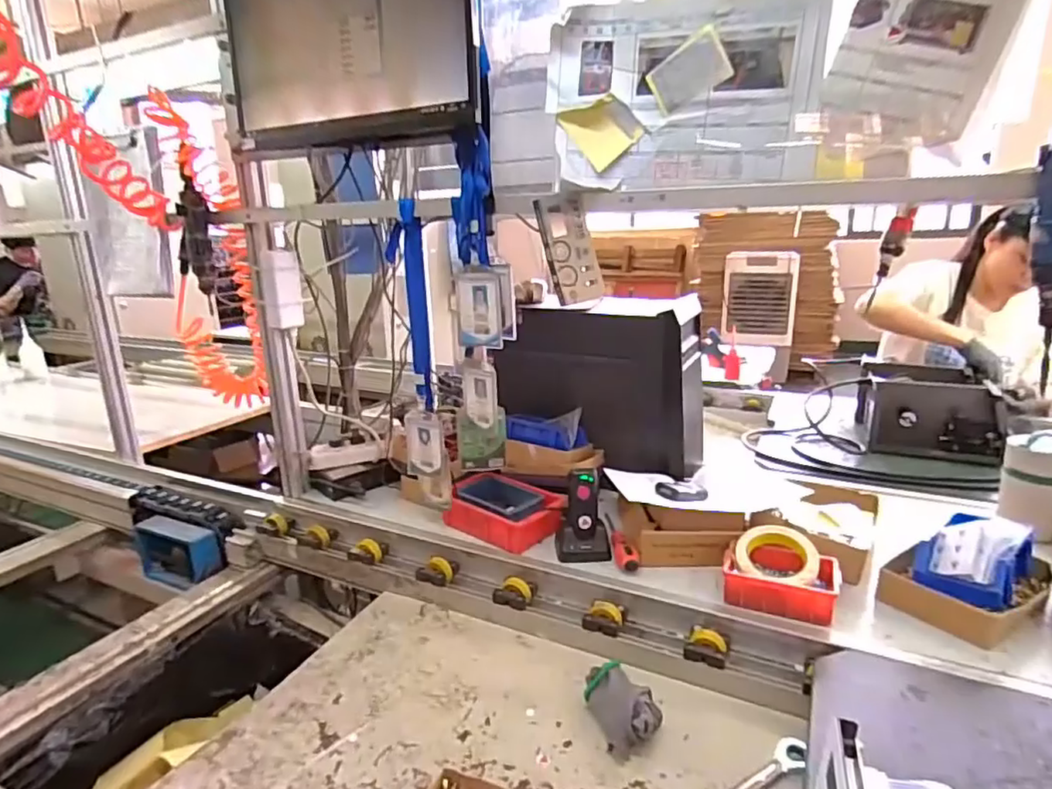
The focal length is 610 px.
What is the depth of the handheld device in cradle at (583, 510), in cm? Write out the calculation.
Endpoints: (576, 469), (585, 563)
Real size ≈ 15.2 cm
Apparent size = √((585 − 576)² + (563 − 469)²) = 94 px
Depth = focal length × real size ÷ apparent size = 610 × 15.2 ÷ 94 = 98.6 cm
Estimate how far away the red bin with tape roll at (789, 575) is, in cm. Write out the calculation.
Endpoints: (724, 556), (841, 584)
Real size ≈ 16.8 cm
Apparent size = √((841 − 724)² + (584 − 556)²) = 120 px
Depth = focal length × real size ÷ apparent size = 610 × 16.8 ÷ 120 = 85.4 cm
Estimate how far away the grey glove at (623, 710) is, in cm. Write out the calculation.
Endpoints: (601, 664), (643, 746)
Real size ≈ 11.4 cm
Apparent size = √((643 − 601)² + (746 − 664)²) = 92 px
Depth = focal length × real size ÷ apparent size = 610 × 11.4 ÷ 92 = 75.6 cm
